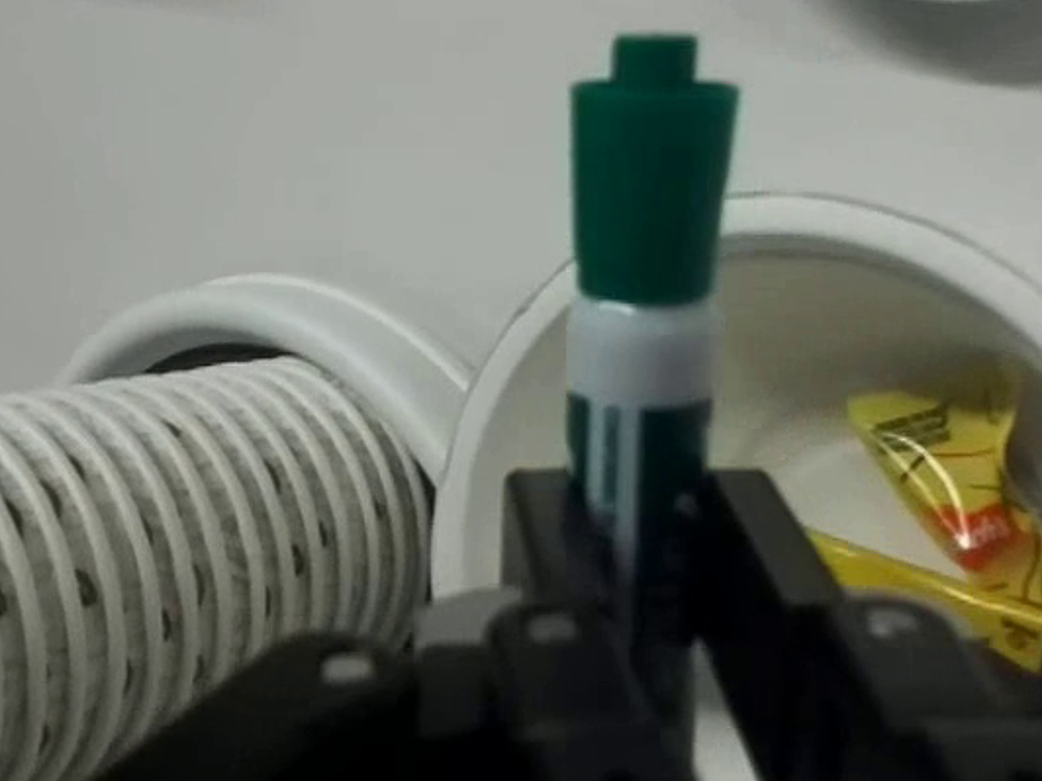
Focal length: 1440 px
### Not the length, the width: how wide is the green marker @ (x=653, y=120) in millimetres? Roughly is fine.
16 mm

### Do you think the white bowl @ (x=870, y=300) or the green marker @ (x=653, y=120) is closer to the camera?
the green marker

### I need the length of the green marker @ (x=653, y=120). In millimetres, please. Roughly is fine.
61 mm

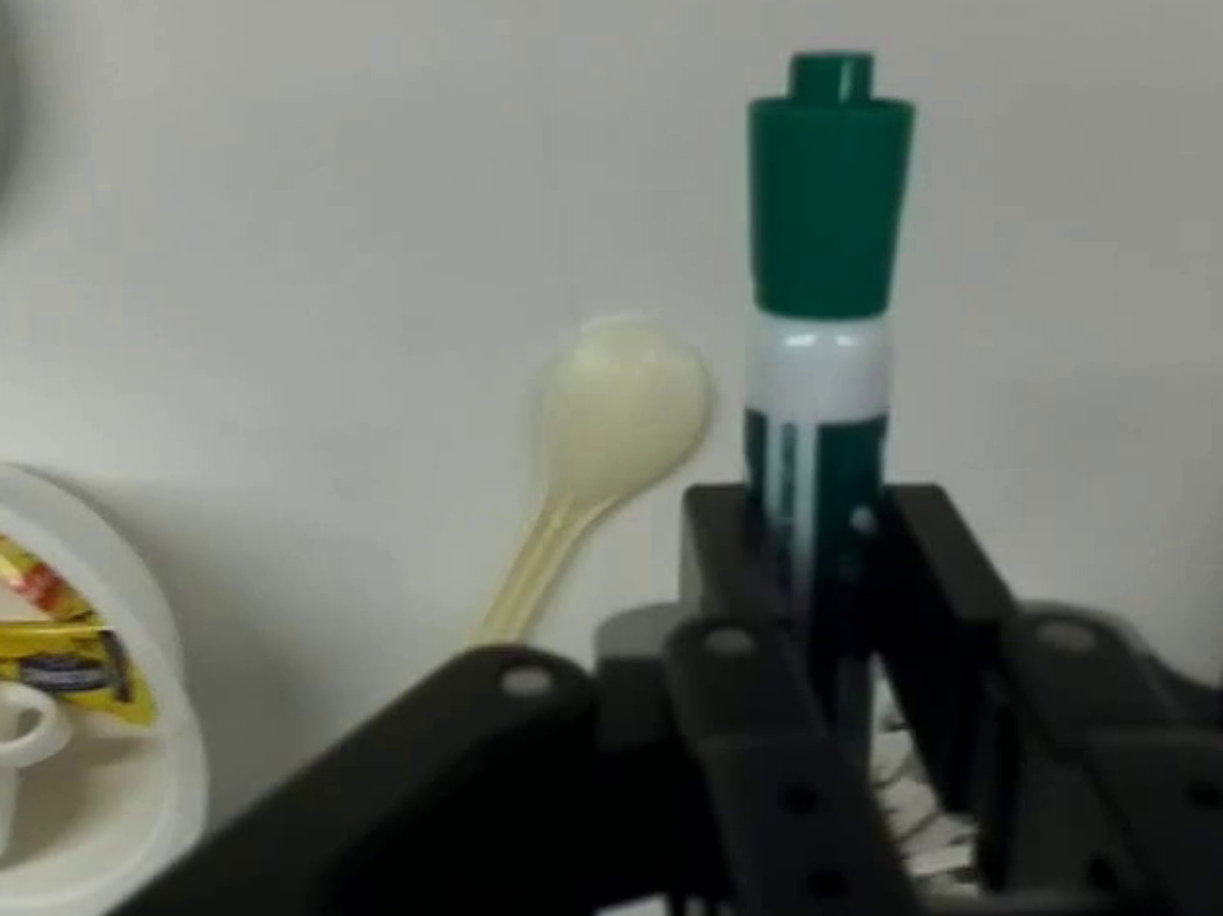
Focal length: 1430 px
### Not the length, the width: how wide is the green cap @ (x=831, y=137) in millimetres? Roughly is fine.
16 mm

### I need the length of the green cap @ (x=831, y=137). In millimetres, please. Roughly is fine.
28 mm

